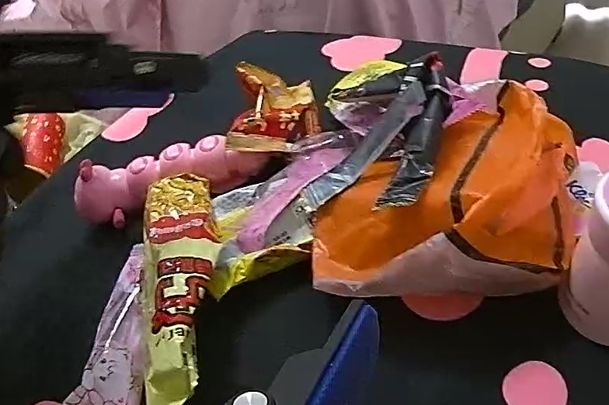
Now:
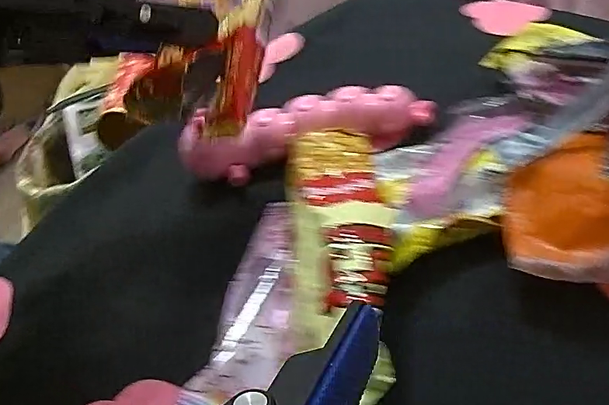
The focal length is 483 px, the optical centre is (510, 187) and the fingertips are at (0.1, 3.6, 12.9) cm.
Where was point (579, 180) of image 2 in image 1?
[369, 205]
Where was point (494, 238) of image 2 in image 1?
[308, 264]
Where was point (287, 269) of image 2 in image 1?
[136, 299]
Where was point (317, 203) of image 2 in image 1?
[157, 241]
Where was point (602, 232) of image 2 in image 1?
[385, 250]
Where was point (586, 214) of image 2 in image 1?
[373, 235]
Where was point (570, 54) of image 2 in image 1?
[374, 88]
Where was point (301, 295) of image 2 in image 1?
[143, 320]
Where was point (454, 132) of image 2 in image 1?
[283, 170]
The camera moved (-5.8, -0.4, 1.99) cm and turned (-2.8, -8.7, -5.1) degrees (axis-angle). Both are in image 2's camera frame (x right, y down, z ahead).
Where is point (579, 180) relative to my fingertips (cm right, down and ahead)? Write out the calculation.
In image 1: (369, 205)
Lens distortion: small
Without the rotation = (369, 205) rotated by (2.8, 8.7, 5.1) degrees = (446, 172)
Disparity in x = 446 − 579 = -133 px
Pixels from centre = 446 − 510 = -64 px
Depth = (focal length × move right − pixels from centre × move ahead) / disparity = (483 × (-5.8) − (-64) × 1.99) / (-133) = (-2801.4 − (-127.36)) / (-133) = -2674.04 / (-133) = 20.1 cm
Right of the camera = (x − centre x) × depth / focal length = (579 − 510) × 20.1 / 483 = 2.9 cm
Down from the camera = (y − centre y) × depth / focal length = (180 − 187) × 20.1 / 483 = -0.3 cm
Offset = (right, down, depth) − fingertips = (2.9, -0.3, 20.1) − (0.1, 3.6, 12.9) = (2.8, -3.9, 7.2) cm
Between the fingers? no
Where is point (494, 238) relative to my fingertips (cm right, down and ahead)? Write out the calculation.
In image 1: (308, 264)
Lens distortion: too large to triangulate
Depth by eye ≈ 21.7 cm
Right of the camera = (x − centre x) × depth / focal length = (494 − 510) × 21.7 / 483 = -0.7 cm
Down from the camera = (y − centre y) × depth / focal length = (238 − 187) × 21.7 / 483 = 2.3 cm
Offset = (right, down, depth) − fingertips = (-0.7, 2.3, 21.7) − (0.1, 3.6, 12.9) = (-0.8, -1.3, 8.8) cm
Between the fingers? no
